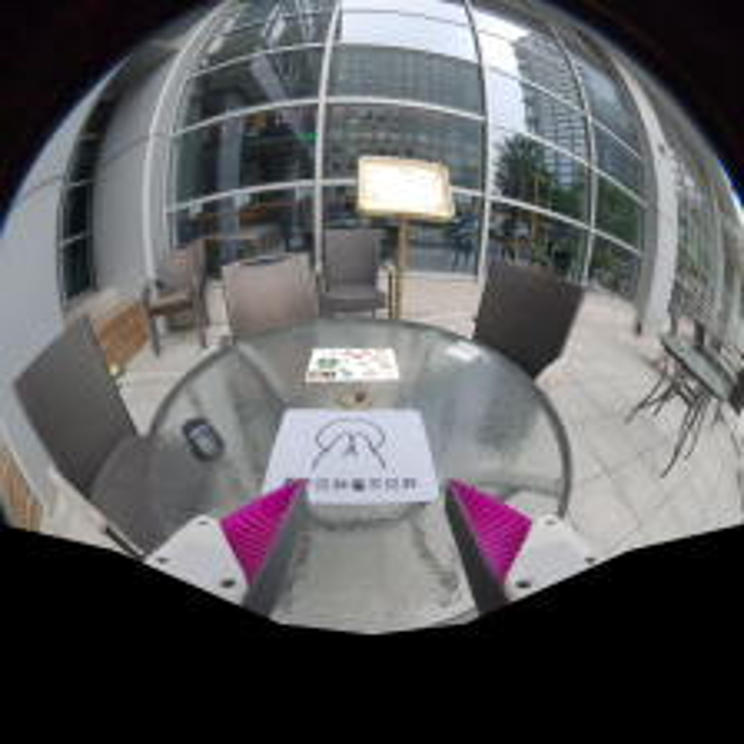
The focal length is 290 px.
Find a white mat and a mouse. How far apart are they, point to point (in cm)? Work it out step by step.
White mat: pixel (357, 453), depth ~ 47.2 cm
Mouse: pixel (204, 436), depth ~ 44.0 cm
Offset in the image plane ~ 27.1 cm
Depth offset = 47.2 - 44.0 = 3.2 cm
Straight-line distance = sqrt(offset in the image plane**2 + depth offset**2) = sqrt(27.1**2 + 3.2**2) = 27.3 cm
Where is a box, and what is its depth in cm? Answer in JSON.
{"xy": [350, 367], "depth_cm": 71.4}
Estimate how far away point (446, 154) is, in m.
2.325
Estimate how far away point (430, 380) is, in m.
0.673
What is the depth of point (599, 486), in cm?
117.9
